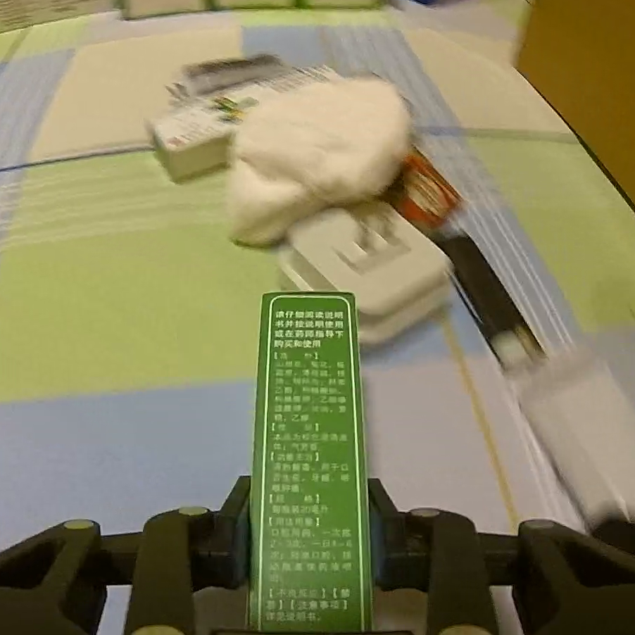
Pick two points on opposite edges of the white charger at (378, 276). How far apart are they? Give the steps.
Actual span ≈ 6.9 cm
Edges: (309, 219), (428, 318)
Span in the image = √((428 - 309)² + (318 - 219)²) = 155 px
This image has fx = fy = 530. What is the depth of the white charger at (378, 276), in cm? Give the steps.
Distance from the camera = focal length × actual span / span in the image = 530 × 6.9 / 155 = 23.6 cm
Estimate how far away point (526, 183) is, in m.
0.311
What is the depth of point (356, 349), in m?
0.154
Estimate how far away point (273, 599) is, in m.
0.116
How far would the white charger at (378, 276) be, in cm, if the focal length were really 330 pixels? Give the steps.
Distance from the camera = focal length × actual span / span in the image = 330 × 6.9 / 155 = 14.7 cm
